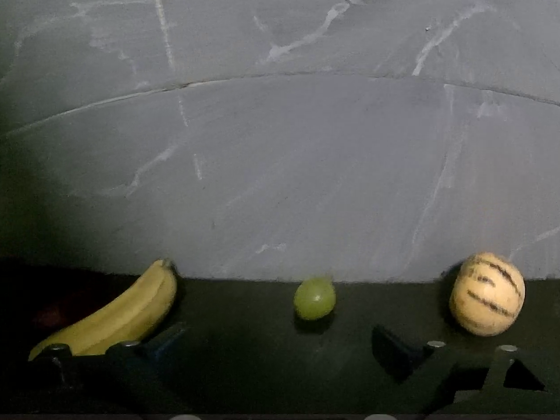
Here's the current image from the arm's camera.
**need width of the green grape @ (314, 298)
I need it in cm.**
About 2.8 cm.

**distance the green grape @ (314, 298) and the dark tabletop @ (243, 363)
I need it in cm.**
About 6.0 cm.

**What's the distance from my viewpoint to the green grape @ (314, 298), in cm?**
About 20.7 cm.

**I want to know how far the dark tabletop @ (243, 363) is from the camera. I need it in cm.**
About 19.9 cm.

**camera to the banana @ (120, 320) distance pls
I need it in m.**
About 0.187 m.

